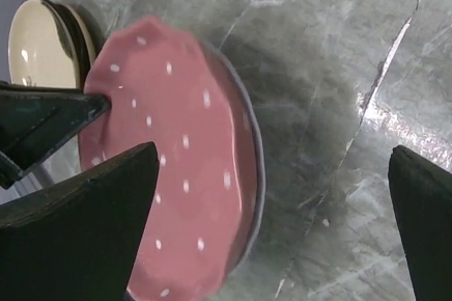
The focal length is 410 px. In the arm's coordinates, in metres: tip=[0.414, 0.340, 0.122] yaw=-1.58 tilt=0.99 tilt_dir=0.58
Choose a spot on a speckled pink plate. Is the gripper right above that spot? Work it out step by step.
Speckled pink plate: pixel (176, 99)
Where the gripper would land: (395, 121)
Offset right in the picture ≈ -0.131 m
Offset up in the picture ≈ 0.008 m
Picture right, in the arm's axes = (cos(yaw), sin(yaw)) = (cos(-1.58), sin(-1.58)) = (-0.009, -1.000)
Picture up, in the arm's axes = (-sin(yaw), cos(yaw)) = (1.000, -0.009)
Move = offset right * picture right + offset up * picture up = -0.131 * (-0.009, -1.000) + 0.008 * (1.000, -0.009) = (0.009, 0.131) m
New position = tip + move = (0.414, 0.340) + (0.009, 0.131) = (0.423, 0.471) m
Distance to move = sqrt(0.009^2 + 0.131^2) = 0.131 m
Lined up (within 0.02 m)? 0.131 >= 0.02, so no
